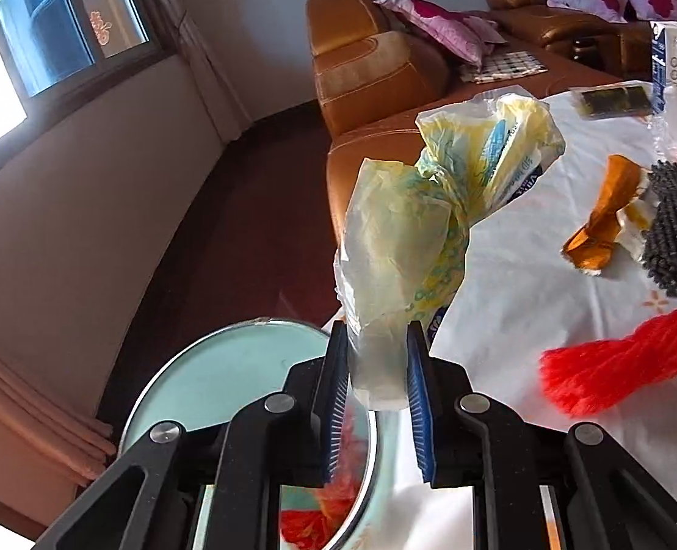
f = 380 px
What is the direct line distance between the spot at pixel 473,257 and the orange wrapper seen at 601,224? The distance from the spot at pixel 473,257 to the orange wrapper seen at 601,224 is 0.100 metres.
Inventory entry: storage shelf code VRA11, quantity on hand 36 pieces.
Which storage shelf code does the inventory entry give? The storage shelf code is VRA11.
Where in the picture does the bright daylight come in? Daylight comes in through the window at the upper left.
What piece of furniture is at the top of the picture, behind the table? A brown leather sofa
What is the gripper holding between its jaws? It is holding a crumpled, translucent plastic wrapper with yellow markings.
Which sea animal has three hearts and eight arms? The octopus has three hearts and eight arms.
